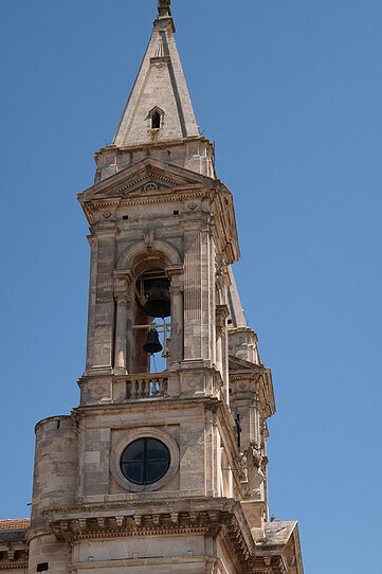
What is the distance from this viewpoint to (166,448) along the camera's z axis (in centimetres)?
3254

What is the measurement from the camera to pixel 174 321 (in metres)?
34.9

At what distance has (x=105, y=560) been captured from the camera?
30851 millimetres

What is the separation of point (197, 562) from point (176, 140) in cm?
1424

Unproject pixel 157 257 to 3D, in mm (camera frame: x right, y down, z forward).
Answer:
(-1071, -905, 36412)

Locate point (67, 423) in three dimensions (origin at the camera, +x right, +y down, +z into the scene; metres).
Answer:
(-3.73, 4.09, 34.21)

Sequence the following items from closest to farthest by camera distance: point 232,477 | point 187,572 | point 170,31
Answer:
point 187,572 < point 232,477 < point 170,31

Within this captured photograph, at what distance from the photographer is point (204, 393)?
33170 millimetres

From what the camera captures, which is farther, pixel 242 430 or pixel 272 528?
pixel 242 430

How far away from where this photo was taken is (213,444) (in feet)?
107

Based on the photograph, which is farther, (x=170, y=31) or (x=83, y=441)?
(x=170, y=31)

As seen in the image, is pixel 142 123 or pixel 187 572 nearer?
pixel 187 572

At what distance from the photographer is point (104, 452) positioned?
3263 cm

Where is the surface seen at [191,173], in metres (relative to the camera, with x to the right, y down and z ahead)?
(0.00, -3.52, 36.21)

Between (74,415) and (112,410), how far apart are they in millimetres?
1323

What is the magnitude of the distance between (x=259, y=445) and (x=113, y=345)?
13758mm

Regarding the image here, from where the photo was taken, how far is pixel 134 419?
3297cm

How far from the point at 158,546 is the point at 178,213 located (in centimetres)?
1095

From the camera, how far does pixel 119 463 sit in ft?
107

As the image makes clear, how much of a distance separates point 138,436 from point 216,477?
2562 mm

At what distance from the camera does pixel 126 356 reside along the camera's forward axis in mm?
35095

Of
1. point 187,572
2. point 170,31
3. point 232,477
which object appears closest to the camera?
point 187,572

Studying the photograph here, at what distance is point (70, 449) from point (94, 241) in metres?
6.84
